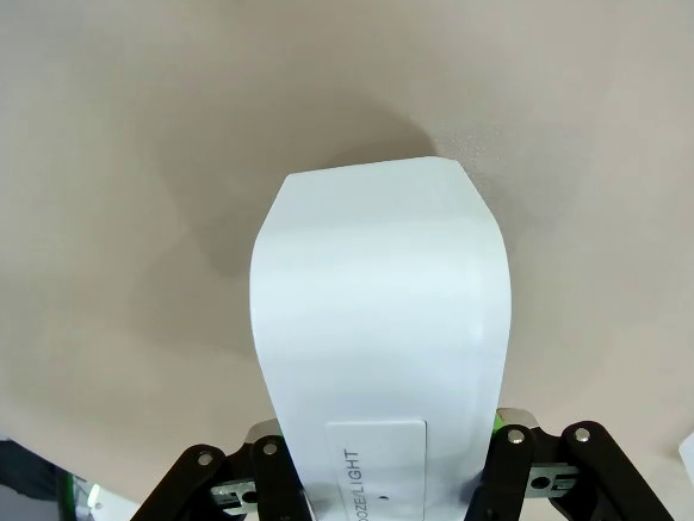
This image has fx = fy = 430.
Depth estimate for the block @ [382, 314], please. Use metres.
0.073
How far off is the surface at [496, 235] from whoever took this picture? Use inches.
2.9
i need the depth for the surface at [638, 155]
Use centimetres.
12.9
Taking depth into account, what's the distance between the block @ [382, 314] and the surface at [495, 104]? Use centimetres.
8.5
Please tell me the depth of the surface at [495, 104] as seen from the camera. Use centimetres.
12.2
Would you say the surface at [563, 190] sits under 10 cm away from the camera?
no
